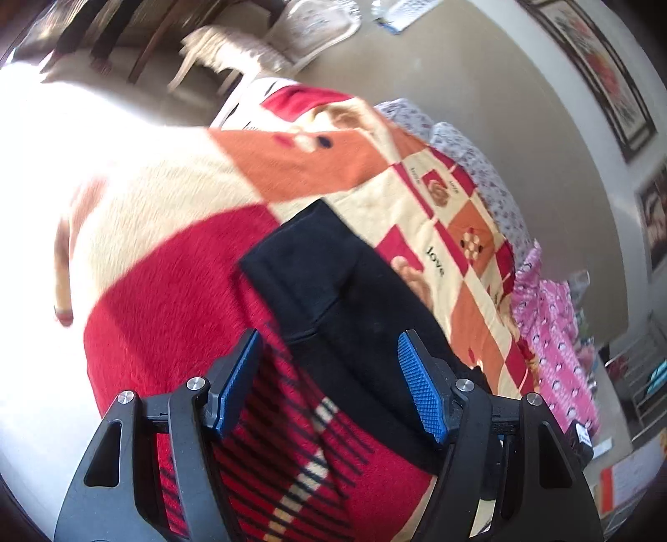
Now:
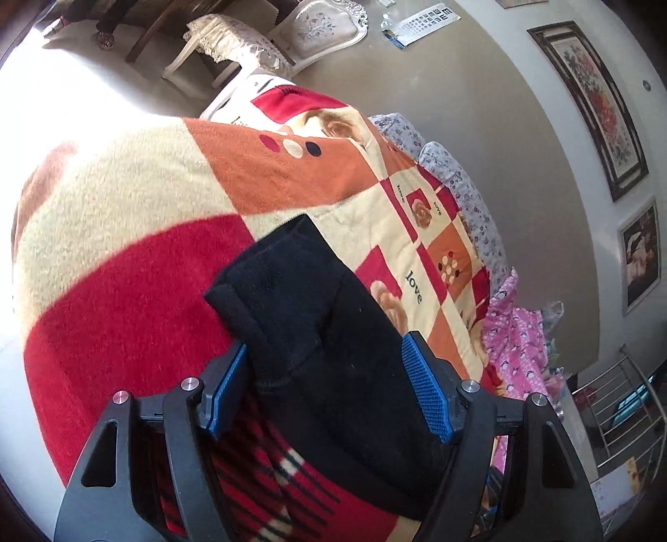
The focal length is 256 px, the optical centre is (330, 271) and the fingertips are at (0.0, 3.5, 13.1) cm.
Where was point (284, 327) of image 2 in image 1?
[307, 291]
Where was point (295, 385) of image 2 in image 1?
[321, 337]
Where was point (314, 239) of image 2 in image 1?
[330, 218]
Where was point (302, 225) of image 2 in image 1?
[319, 208]
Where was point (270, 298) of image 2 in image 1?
[294, 268]
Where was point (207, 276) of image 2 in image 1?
[244, 251]
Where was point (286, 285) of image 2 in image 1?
[307, 257]
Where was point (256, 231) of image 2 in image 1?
[281, 215]
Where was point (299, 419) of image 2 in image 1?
[326, 365]
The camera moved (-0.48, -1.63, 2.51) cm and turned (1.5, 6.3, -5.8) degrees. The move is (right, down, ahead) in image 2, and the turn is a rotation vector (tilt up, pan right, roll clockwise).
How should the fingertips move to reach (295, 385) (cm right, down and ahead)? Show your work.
Same point in image 1: (321, 337)
Lens distortion: too large to triangulate
Depth by eye ≈ 11.2 cm
Right of the camera ≈ -1.6 cm
Down from the camera ≈ 5.4 cm
From the fingertips = (right, down, depth) - fingertips = (-1.6, 5.4, 11.2) - (0.0, 3.5, 13.1) = (-1.6, 1.9, -1.9) cm
If I closed now, would that point be between the fingertips? maybe
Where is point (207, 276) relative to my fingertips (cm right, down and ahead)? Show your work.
Same point in image 1: (244, 251)
Lens distortion: small
With the camera's turn undone = (244, 251) rotated by (-1.5, -6.3, 5.8) degrees = (214, 247)
Shift in y = 247 - 276 = -29 px
Pixels from centre = 247 - 271 = -24 px
Depth = (focal length × move down - pixels from centre × move ahead) / shift = (256 × (-1.63) - (-24) × 2.51) / (-29) = (-417.28 - (-60.24)) / (-29) = -357.04 / (-29) = 12.3 cm
Right of the camera ≈ -6.4 cm
Down from the camera ≈ 0.3 cm
From the fingertips = (right, down, depth) - fingertips = (-6.4, 0.3, 12.3) - (0.0, 3.5, 13.1) = (-6.4, -3.2, -0.8) cm
If I closed now, would that point be between the fingertips? no
